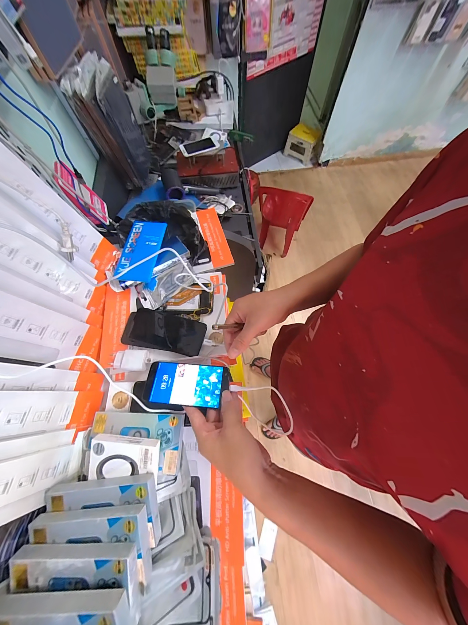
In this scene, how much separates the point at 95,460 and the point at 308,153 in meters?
2.568

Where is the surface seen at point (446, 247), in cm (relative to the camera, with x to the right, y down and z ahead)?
(18.3, -5.6, 18.4)

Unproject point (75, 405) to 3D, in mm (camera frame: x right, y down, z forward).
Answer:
(-300, 175, 404)

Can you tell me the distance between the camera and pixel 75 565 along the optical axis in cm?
26.9

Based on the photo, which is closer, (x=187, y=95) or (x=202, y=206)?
(x=202, y=206)

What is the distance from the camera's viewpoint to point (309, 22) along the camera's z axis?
1431 mm

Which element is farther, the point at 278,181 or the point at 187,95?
the point at 278,181

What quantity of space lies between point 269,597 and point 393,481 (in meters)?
1.485

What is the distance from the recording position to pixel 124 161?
76.7 cm

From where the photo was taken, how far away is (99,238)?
511 mm

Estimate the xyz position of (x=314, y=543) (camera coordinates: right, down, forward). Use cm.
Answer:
(9.7, 27.8, 25.7)

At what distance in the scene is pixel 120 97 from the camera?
29.44 inches

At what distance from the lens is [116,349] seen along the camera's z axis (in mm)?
452

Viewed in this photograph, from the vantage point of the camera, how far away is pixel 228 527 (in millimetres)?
351

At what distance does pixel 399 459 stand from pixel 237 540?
0.322m

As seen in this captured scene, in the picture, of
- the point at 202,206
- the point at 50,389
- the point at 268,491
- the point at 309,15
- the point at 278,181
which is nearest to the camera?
the point at 268,491

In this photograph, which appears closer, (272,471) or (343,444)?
(343,444)

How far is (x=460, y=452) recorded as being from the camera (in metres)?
0.149

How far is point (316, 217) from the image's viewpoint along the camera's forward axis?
1903 mm

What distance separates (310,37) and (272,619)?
10.944 ft

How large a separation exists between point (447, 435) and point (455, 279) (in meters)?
0.120

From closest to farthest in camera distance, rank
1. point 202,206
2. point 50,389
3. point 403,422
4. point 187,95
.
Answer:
point 403,422
point 50,389
point 202,206
point 187,95

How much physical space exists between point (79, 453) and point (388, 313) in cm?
52.4
